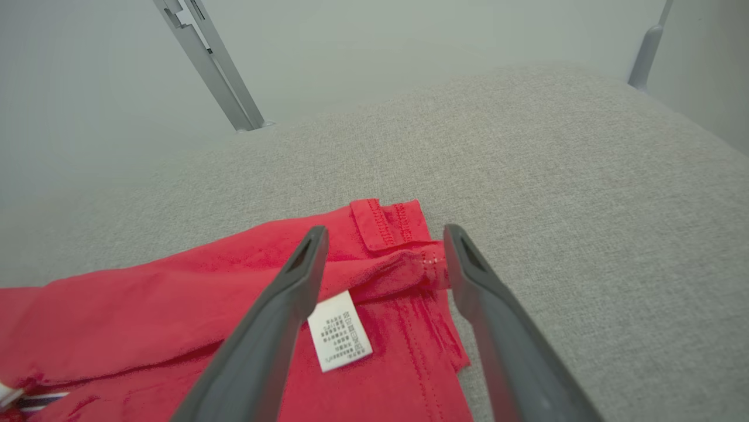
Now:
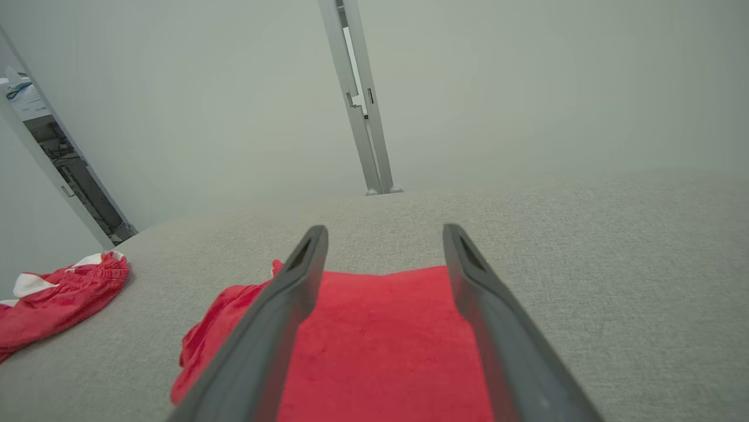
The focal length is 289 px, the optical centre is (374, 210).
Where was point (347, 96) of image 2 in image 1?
[167, 12]
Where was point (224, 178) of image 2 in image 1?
[50, 148]
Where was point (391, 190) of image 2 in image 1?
[263, 125]
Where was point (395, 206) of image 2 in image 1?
[224, 153]
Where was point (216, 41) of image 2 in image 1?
out of view
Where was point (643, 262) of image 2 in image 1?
[458, 178]
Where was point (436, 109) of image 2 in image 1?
[286, 20]
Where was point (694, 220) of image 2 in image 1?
[519, 120]
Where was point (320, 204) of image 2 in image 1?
[143, 165]
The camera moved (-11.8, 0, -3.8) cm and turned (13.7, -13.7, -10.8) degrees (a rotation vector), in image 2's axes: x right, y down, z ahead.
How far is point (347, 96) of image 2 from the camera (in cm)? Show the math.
In image 1: (167, 12)
Lens distortion: too large to triangulate
Estimated depth ≈ 71.9 cm
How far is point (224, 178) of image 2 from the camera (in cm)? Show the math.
In image 1: (50, 148)
Lens distortion: too large to triangulate
Estimated depth ≈ 91.9 cm
